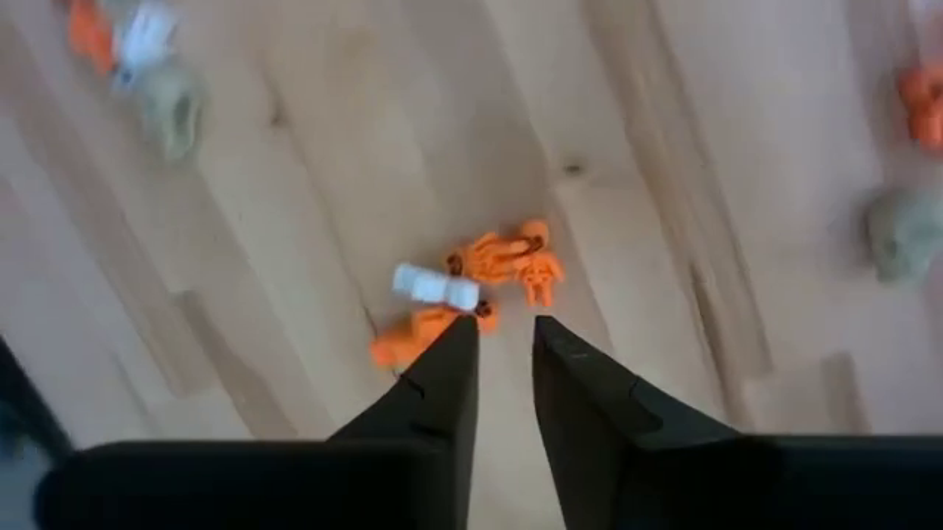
How distant is the orange trinket at (x=509, y=262) from the gripper fingertips (cm)?
=> 7.5
